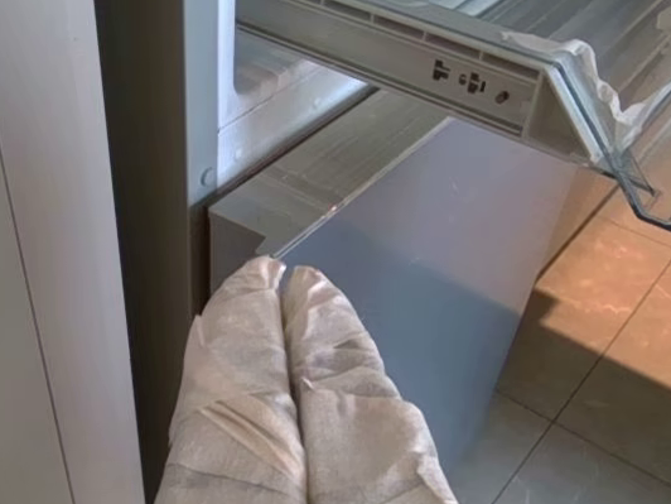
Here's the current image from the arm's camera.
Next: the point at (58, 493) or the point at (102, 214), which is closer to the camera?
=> The point at (102, 214) is nearer.
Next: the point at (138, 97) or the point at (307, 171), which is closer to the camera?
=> The point at (138, 97) is nearer.
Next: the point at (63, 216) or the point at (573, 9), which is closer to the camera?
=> The point at (63, 216) is nearer.
